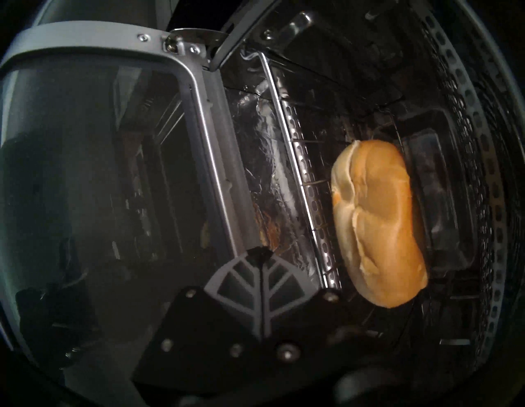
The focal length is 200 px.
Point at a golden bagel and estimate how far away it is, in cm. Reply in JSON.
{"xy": [377, 224], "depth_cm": 8.9}
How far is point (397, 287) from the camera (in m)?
0.09
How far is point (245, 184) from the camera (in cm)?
14.4
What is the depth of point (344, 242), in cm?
10.6
